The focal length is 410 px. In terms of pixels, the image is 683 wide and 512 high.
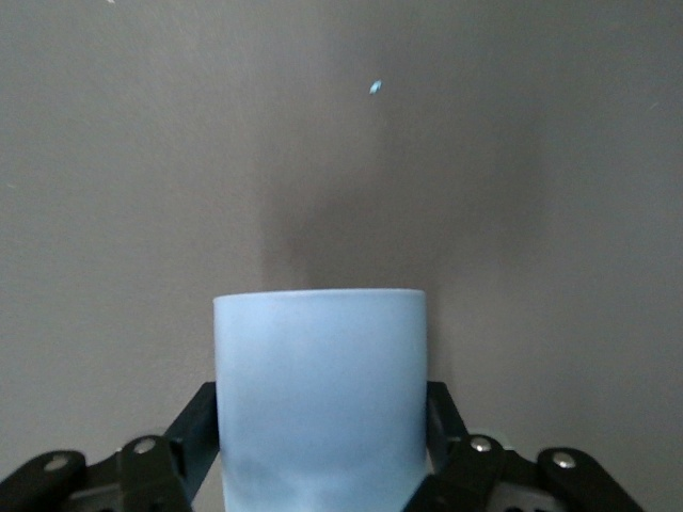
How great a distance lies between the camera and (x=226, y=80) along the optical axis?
225 millimetres

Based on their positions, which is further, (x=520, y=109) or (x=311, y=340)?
(x=520, y=109)

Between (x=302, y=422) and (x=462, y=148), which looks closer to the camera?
(x=302, y=422)

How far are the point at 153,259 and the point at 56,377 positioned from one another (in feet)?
0.274

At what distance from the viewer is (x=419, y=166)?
232mm

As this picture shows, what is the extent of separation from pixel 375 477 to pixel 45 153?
23.2 centimetres

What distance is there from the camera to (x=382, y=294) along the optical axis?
120 millimetres

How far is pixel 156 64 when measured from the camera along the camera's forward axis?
8.76 inches

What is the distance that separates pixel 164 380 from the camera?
22.5 centimetres

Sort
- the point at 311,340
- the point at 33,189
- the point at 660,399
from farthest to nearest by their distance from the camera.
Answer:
the point at 660,399 > the point at 33,189 > the point at 311,340

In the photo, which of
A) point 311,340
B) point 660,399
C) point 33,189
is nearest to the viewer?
point 311,340

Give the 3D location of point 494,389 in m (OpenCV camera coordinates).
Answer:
(0.087, 0.077, 0.239)

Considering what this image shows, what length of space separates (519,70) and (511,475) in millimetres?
215

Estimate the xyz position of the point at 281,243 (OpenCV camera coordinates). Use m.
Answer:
(-0.035, -0.008, 0.229)

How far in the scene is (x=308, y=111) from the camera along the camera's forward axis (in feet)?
0.747

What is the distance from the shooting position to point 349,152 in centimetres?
23.0

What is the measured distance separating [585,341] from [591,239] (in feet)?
0.197

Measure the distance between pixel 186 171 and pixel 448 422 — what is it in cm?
18.4

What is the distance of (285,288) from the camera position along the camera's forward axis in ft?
0.754

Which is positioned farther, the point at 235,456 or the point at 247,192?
the point at 247,192

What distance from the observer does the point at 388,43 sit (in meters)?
0.229

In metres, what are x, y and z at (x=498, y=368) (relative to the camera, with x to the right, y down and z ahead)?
(0.090, 0.064, 0.239)

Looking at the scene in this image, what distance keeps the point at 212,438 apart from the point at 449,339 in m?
0.143
